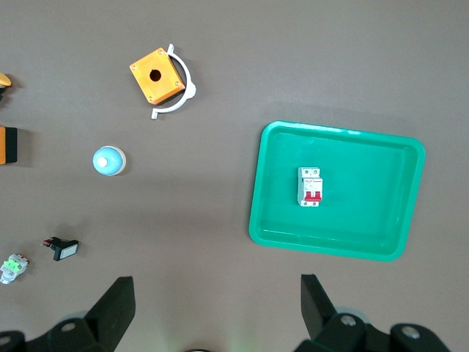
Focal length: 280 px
Measured at the fingertips, my distance to the circuit breaker is 41.2 cm.
